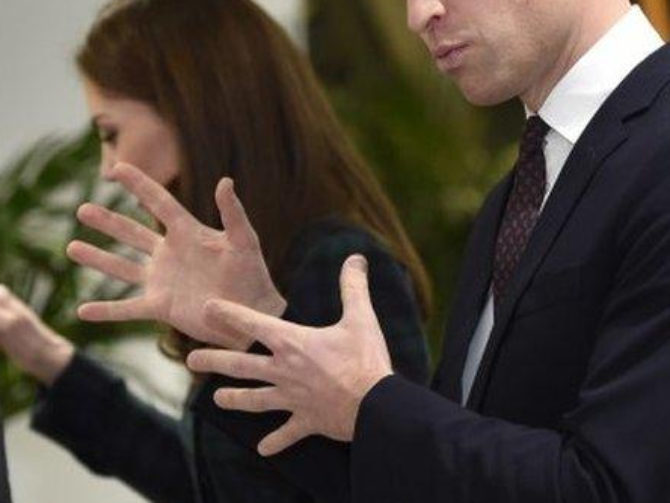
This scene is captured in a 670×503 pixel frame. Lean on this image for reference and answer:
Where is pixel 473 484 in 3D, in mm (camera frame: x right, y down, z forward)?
(130, 219, 3862)

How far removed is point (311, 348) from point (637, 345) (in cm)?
38

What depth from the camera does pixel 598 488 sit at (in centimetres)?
377

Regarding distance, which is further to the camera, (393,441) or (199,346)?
(199,346)

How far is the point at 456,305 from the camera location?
14.9ft

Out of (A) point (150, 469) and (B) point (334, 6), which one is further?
(B) point (334, 6)

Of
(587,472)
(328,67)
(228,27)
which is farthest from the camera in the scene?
(328,67)

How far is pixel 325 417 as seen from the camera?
4.09 metres

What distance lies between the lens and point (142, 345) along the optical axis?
11.2 meters

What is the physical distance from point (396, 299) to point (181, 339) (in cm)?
63

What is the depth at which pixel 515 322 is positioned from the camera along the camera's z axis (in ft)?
13.5

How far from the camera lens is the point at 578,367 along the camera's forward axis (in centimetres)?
402

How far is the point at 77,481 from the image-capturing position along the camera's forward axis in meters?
11.0

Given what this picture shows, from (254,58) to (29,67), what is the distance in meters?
5.69

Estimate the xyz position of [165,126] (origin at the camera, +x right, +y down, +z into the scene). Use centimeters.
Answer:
(-24, -17, 567)

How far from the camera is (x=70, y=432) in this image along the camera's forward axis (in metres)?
6.11

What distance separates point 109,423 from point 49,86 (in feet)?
17.1

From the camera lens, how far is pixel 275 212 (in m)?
5.49

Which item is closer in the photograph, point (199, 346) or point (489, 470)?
point (489, 470)

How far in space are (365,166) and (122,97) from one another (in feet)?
1.18

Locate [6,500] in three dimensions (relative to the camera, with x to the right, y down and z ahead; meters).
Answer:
(-0.29, 0.22, 3.63)

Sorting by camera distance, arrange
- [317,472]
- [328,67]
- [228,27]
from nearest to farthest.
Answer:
[317,472] → [228,27] → [328,67]

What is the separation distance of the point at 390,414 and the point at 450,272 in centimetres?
806
